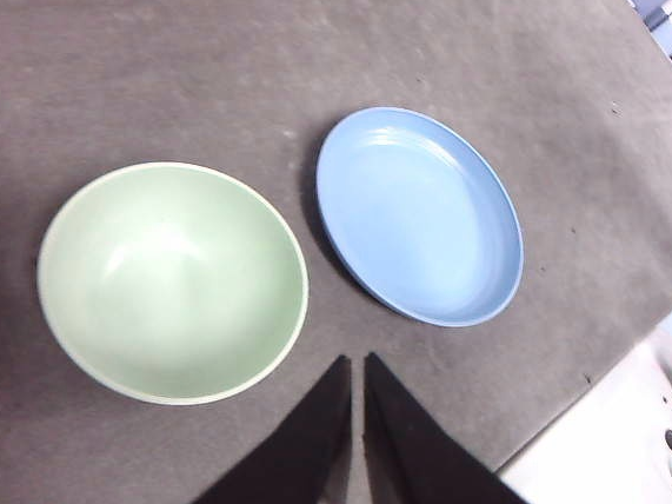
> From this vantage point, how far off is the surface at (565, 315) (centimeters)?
about 49.0 cm
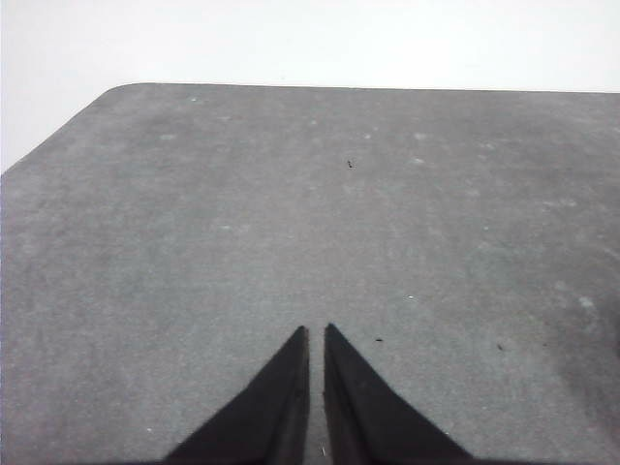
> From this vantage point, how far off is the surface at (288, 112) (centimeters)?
about 59.5 cm
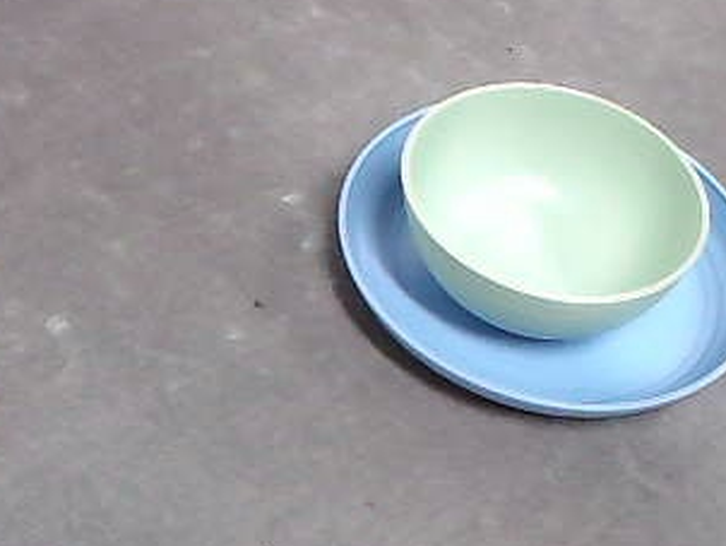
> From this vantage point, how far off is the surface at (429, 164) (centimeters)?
about 50.1 cm
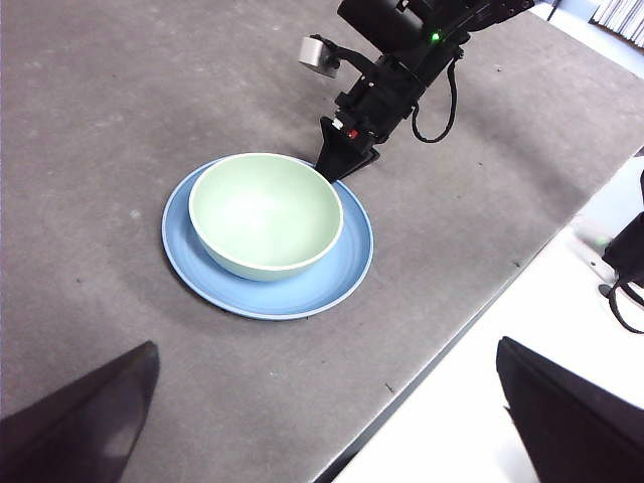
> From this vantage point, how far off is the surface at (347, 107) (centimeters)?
about 46.4 cm
